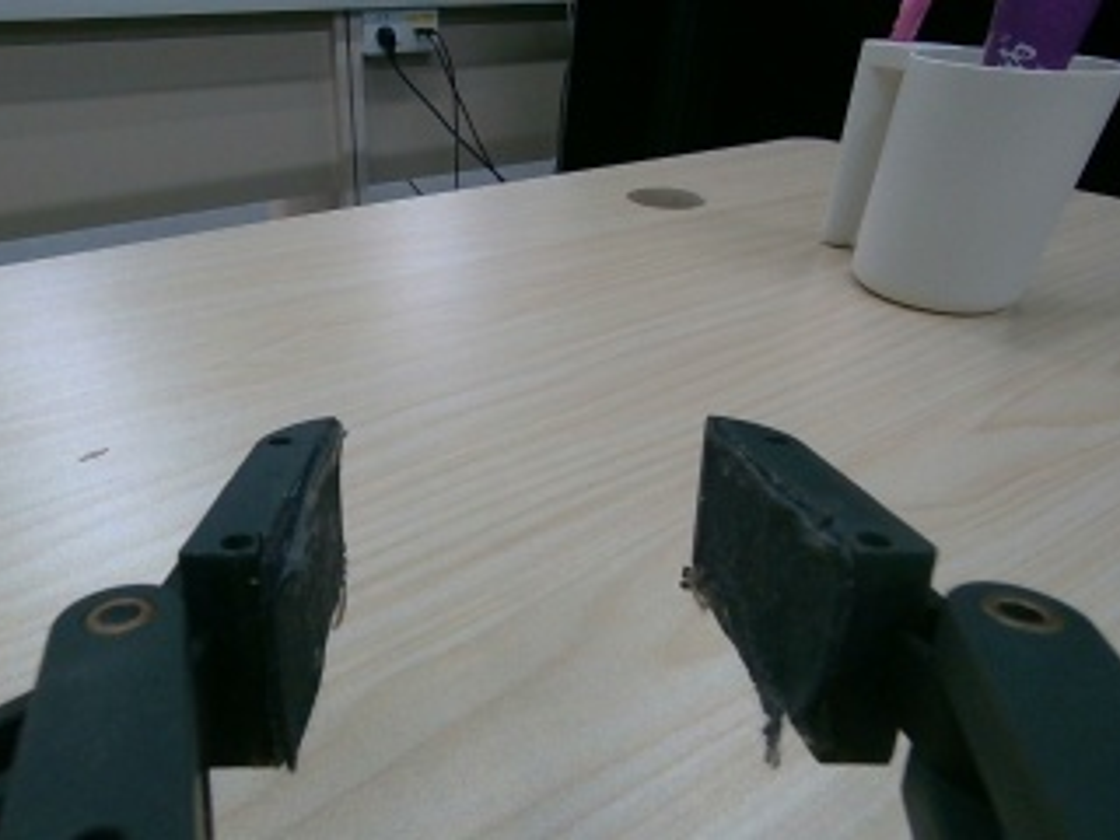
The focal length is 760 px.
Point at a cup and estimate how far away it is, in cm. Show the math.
Position in the image: (971, 134)
Endpoints: (943, 309), (993, 69)
Apparent span = √((993 − 943)² + (309 − 69)²) = 245 px
True span ≈ 9.4 cm
Distance from the camera = focal length × true span / apparent span = 760 × 9.4 / 245 = 29.2 cm
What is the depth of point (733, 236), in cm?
42.1
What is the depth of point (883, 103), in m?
0.350
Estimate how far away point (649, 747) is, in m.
0.150
